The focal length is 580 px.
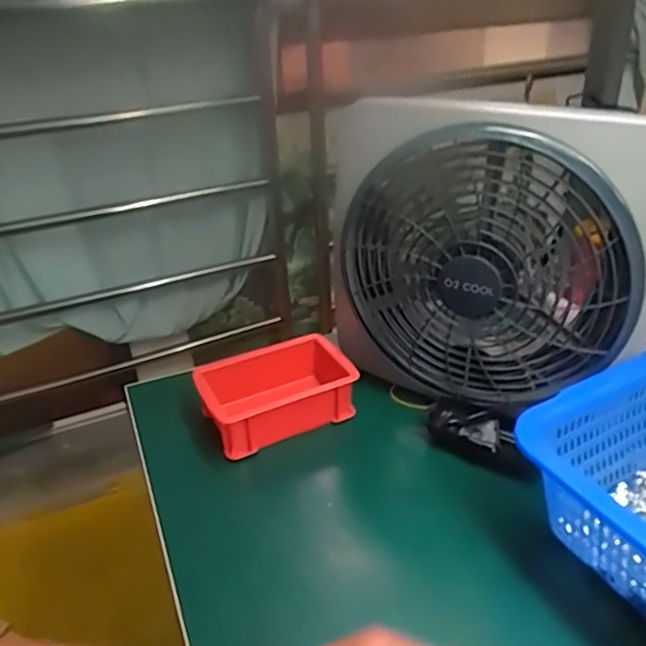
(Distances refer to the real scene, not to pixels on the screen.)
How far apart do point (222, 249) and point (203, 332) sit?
253 mm

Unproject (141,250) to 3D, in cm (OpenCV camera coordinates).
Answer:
(-46.0, -18.3, 145.5)

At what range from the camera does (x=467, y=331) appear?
0.557 meters

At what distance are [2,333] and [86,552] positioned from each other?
26.50 inches

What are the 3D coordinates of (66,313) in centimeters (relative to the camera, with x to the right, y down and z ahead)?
(-66.3, -2.4, 148.9)

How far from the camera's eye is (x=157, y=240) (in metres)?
1.470

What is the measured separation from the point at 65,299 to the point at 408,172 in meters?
1.199

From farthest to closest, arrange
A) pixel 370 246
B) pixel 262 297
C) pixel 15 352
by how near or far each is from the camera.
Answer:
pixel 262 297 → pixel 15 352 → pixel 370 246

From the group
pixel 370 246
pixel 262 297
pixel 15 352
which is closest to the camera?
pixel 370 246

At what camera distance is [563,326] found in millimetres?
504

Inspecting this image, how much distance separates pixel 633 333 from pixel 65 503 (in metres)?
1.610

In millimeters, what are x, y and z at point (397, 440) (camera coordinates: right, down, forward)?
(77, 123, 602)

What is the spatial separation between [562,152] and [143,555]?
162.9 centimetres

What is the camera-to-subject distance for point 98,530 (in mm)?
1668

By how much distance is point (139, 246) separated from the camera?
1446 millimetres

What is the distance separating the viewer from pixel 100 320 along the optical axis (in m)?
1.528

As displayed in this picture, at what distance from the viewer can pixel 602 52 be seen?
2.115 ft

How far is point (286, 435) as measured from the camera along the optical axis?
578 mm

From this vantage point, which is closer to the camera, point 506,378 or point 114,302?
point 506,378

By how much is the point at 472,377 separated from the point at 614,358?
0.474ft

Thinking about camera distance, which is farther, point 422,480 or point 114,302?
point 114,302

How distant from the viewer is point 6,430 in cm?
154.8
